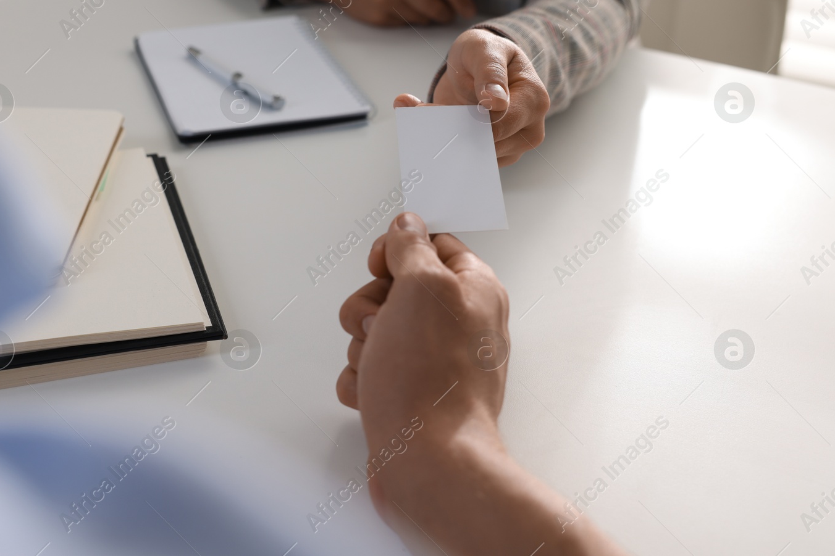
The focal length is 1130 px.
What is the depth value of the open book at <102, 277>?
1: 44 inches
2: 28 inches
2
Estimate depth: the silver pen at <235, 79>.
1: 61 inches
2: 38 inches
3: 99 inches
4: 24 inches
2
